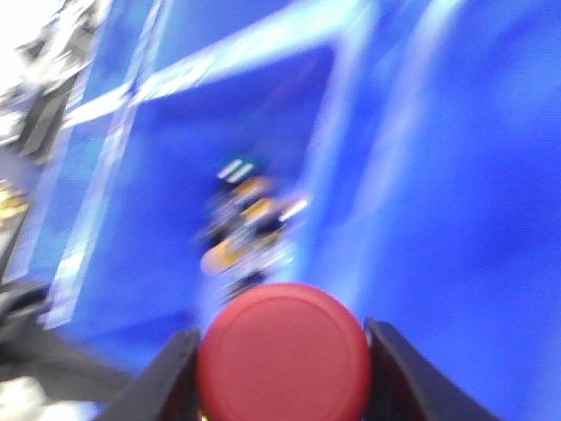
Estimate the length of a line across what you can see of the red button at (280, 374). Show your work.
Actual size ≈ 3.5 cm
Endpoints: (198, 374), (371, 374)
Apparent size = 371 − 198 = 173 px
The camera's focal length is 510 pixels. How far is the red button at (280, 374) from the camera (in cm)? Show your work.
Depth = focal length × actual size ÷ apparent size = 510 × 3.5 ÷ 173 = 10.3 cm
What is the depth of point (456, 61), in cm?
22.4
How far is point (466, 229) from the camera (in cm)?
24.4
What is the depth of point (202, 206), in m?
0.678
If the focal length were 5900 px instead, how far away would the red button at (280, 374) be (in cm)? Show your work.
Depth = focal length × actual size ÷ apparent size = 5900 × 3.5 ÷ 173 = 119.4 cm
